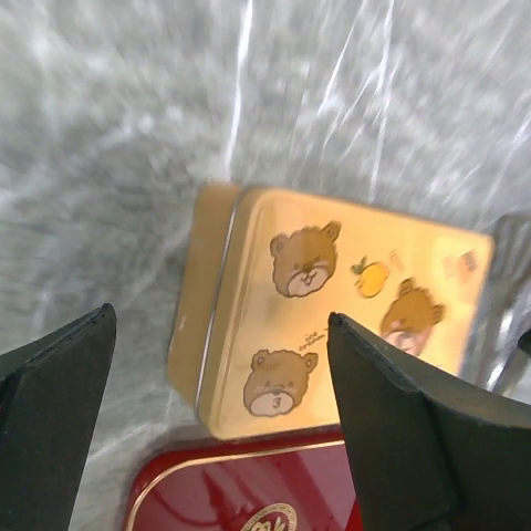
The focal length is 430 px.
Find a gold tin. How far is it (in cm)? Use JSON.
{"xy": [279, 259], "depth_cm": 18.6}
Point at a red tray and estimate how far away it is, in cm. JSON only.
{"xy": [287, 483], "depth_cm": 30.3}
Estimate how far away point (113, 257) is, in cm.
20.2
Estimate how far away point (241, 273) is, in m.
0.180
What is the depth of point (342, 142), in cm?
25.7
